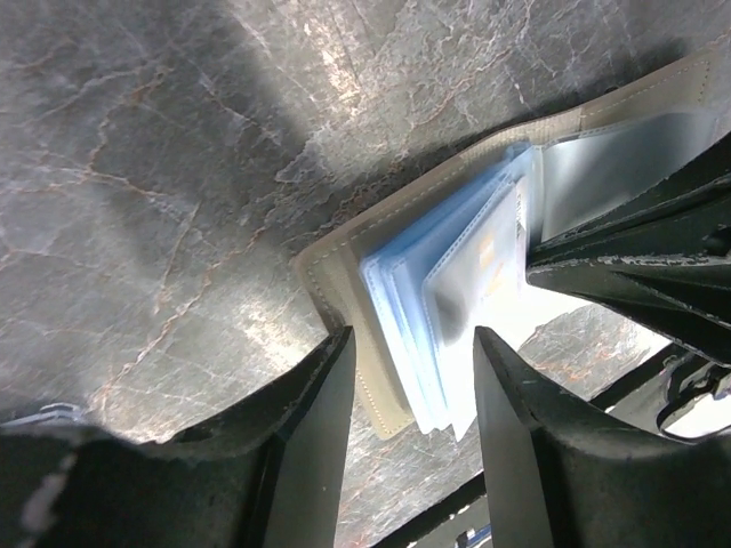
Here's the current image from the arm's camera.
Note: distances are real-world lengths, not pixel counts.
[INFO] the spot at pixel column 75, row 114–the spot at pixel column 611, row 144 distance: 158 mm
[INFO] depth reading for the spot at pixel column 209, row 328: 154 mm
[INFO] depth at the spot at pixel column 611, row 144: 166 mm
